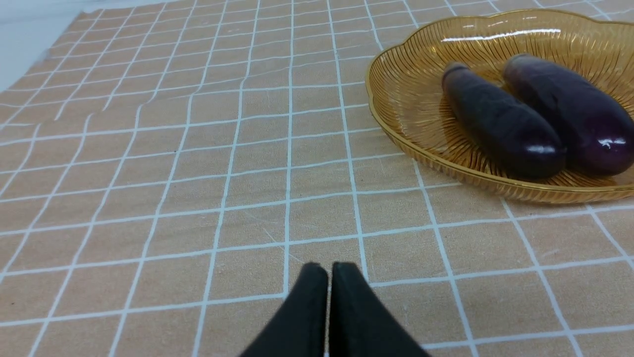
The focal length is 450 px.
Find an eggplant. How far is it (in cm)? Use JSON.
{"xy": [513, 135], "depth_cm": 28.5}
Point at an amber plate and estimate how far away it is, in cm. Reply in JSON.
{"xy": [586, 43], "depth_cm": 38.0}
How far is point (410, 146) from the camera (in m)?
0.298
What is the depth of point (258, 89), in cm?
44.3
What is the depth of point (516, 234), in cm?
27.2
